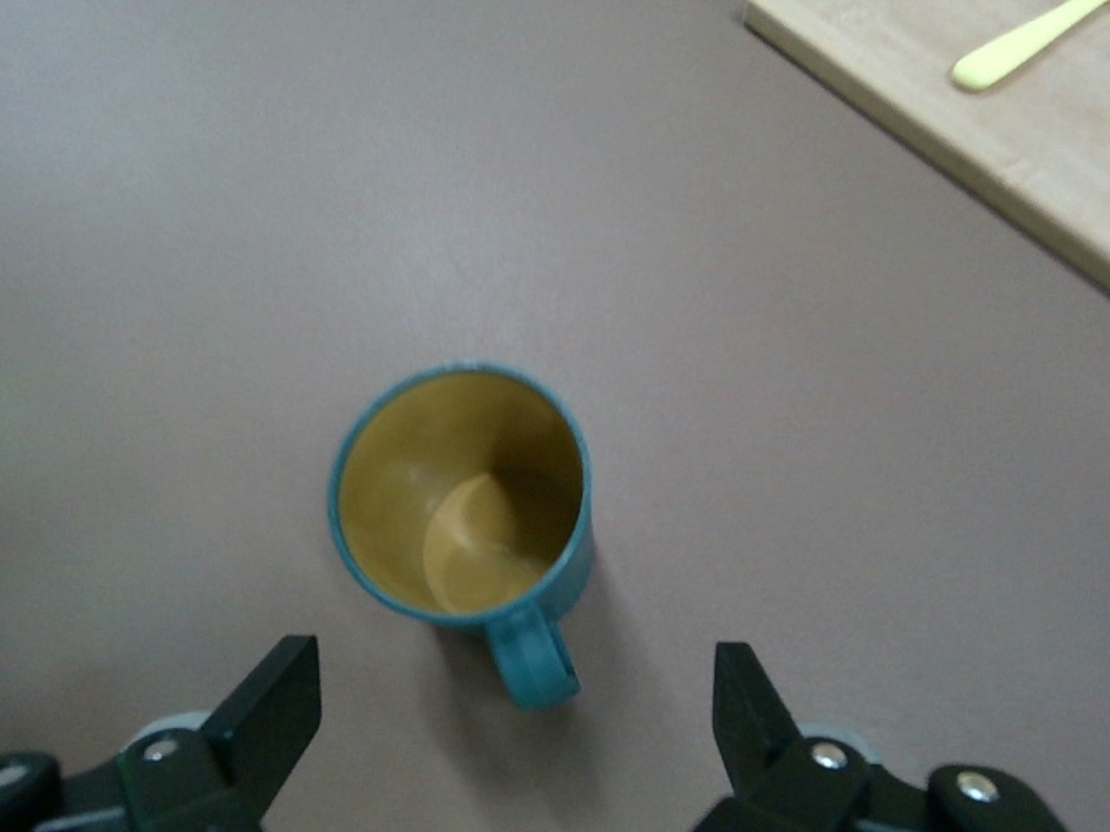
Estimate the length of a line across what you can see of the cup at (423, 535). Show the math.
Real size ≈ 7.8 cm
Edge pixels: (333, 535), (590, 535)
Size in the image = 590 - 333 = 257 px
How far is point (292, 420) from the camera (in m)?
0.325
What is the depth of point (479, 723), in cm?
26.5
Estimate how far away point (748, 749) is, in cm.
12.3
